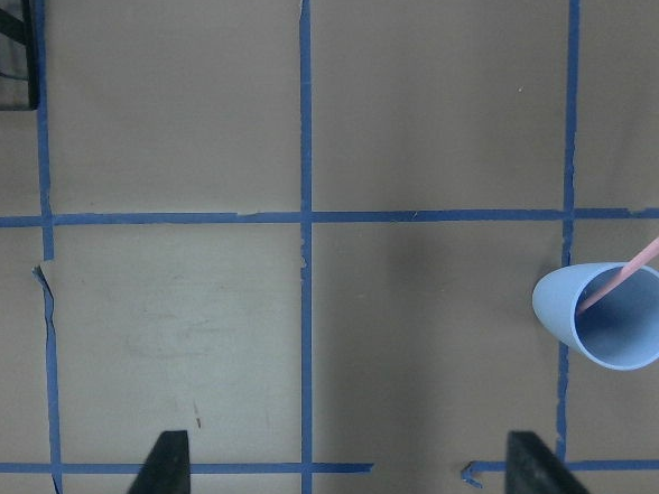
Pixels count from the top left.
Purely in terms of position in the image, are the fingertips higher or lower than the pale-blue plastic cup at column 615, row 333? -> Lower
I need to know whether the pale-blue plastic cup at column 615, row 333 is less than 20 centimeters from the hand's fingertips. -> No
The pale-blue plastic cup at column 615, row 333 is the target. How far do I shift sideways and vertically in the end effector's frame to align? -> Right 24.6 centimeters, then down 3.4 centimeters
